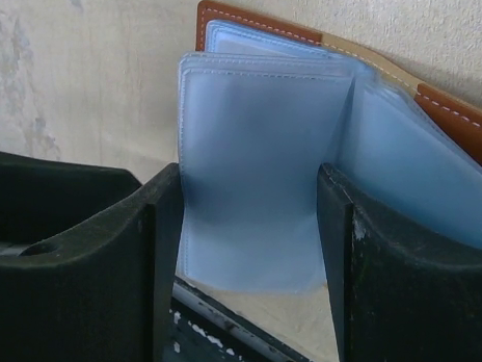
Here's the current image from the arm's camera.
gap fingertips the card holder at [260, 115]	0.028 m
